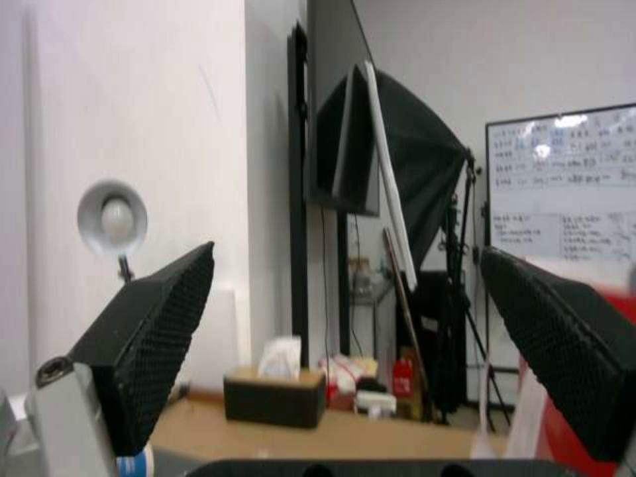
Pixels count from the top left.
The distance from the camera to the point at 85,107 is 1.070 m.
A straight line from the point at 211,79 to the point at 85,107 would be 0.515 m long.
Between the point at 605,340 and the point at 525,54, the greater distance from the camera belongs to the point at 525,54.
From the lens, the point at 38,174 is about 1.157 m away.
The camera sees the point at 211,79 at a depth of 0.895 m.
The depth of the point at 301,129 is 0.941 m.
